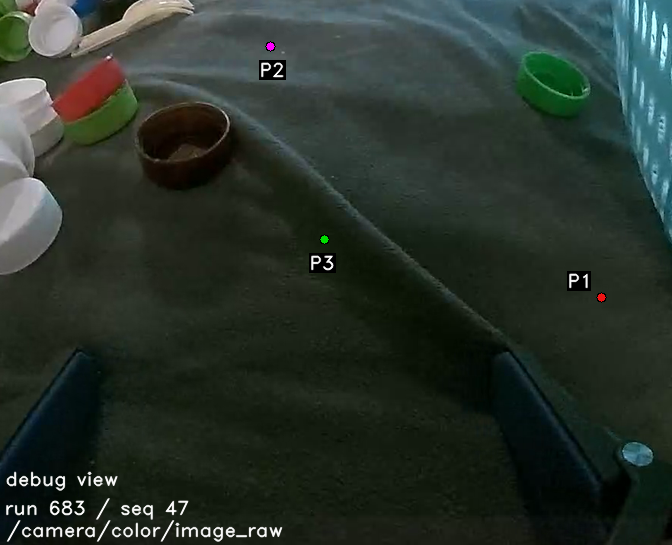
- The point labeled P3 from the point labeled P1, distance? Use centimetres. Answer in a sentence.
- The direct distance between the point labeled P3 and the point labeled P1 works out to 7.9 centimetres.
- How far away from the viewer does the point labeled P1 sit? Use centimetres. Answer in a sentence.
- Relative to the camera, the point labeled P1 sits at a depth of 11.5 centimetres.
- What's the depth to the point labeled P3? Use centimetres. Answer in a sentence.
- The camera sees the point labeled P3 at a depth of 12.5 centimetres.
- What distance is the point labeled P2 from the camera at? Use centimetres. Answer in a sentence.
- Relative to the camera, the point labeled P2 sits at a depth of 18.5 centimetres.
